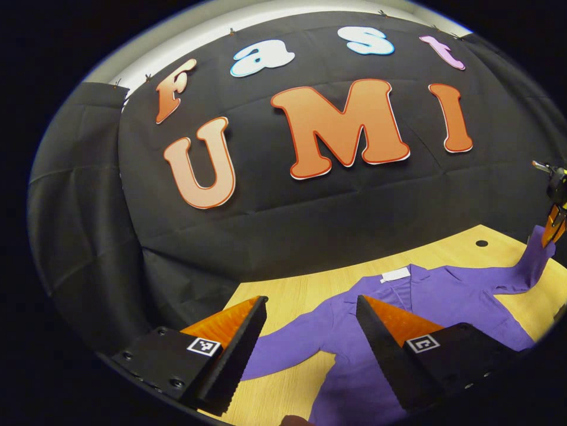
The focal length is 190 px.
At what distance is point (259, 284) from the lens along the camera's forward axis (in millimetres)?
764

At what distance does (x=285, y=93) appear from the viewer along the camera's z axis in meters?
0.481

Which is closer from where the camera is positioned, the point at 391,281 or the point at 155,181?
the point at 391,281

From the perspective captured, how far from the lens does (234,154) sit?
588 millimetres

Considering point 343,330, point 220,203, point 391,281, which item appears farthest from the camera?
point 220,203

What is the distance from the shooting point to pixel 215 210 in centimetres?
67.5

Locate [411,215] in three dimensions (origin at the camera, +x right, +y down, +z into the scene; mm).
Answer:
(451, 8, 556)

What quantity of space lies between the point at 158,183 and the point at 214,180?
30.0cm

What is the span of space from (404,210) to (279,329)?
59.8 cm

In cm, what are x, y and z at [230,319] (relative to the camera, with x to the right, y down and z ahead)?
(-3.8, 8.0, 10.5)

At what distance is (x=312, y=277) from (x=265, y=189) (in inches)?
16.82

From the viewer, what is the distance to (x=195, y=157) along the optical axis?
617 mm

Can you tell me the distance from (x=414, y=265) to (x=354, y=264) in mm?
248

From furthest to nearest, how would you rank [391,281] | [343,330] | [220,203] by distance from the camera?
[220,203], [391,281], [343,330]

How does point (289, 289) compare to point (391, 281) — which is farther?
point (289, 289)

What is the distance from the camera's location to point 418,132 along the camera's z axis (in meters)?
0.441

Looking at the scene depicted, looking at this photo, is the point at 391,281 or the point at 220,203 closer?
the point at 391,281

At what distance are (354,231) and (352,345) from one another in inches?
16.56

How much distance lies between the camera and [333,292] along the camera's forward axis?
1.859 feet

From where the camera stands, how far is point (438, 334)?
0.051 m

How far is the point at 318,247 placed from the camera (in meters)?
0.669

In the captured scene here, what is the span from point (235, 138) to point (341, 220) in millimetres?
469

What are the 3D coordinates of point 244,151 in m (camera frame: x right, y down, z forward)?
(-0.130, -0.225, 0.579)
